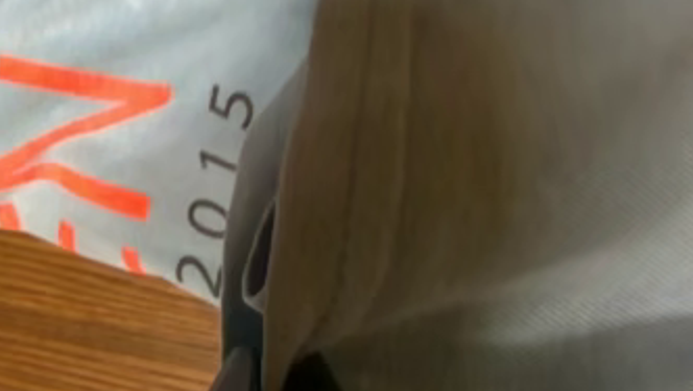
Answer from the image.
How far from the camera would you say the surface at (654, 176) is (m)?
around 0.142 m

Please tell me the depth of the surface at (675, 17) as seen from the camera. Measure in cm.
around 13.3 cm

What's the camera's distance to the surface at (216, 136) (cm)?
around 18.5 cm

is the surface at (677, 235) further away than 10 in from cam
no

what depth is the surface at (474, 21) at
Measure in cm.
around 13.9 cm

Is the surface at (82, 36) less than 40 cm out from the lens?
yes

